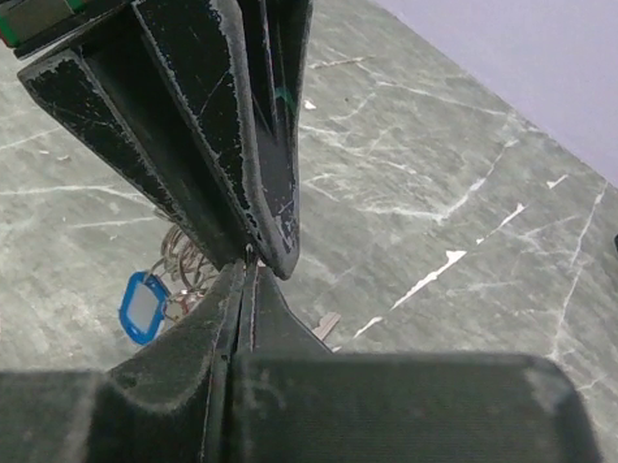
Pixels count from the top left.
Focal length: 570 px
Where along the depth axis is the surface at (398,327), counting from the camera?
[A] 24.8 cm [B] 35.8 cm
[B] 35.8 cm

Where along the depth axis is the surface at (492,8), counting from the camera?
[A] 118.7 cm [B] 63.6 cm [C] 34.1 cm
[B] 63.6 cm

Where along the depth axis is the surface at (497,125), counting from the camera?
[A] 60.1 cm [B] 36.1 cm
[A] 60.1 cm

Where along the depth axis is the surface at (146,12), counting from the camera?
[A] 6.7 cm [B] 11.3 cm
[B] 11.3 cm

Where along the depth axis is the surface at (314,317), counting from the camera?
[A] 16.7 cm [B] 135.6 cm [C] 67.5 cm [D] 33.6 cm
[D] 33.6 cm

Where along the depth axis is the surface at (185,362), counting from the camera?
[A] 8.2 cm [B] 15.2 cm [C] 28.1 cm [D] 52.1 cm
[A] 8.2 cm

